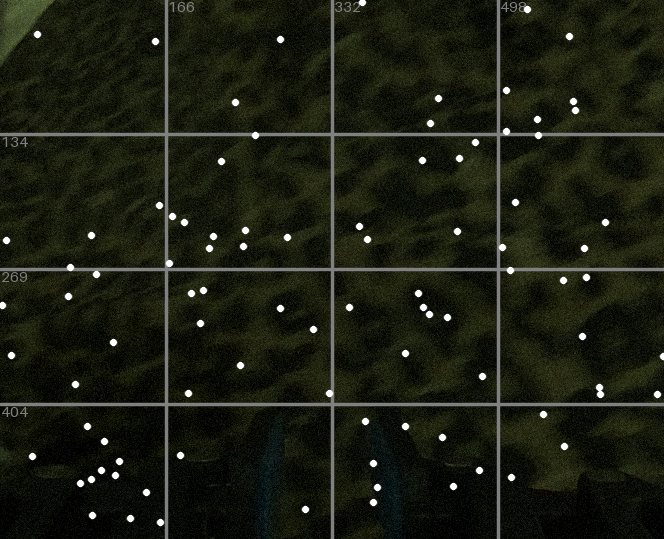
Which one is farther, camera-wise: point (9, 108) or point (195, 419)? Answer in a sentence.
Seen from the camera, of point (9, 108) and point (195, 419) the further one is point (9, 108).
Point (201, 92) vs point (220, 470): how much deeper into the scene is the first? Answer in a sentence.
The extra depth of point (201, 92) over point (220, 470) is 24.8 centimeters.
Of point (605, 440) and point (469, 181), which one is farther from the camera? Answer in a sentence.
In terms of distance to the camera, between point (469, 181) and point (605, 440) the larger belongs to point (469, 181).
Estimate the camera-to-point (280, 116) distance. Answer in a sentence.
The distance between the lens and point (280, 116) is 31.3 centimeters.
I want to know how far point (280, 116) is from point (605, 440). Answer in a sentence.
The vector from point (280, 116) to point (605, 440) has a length of 20.5 centimeters.
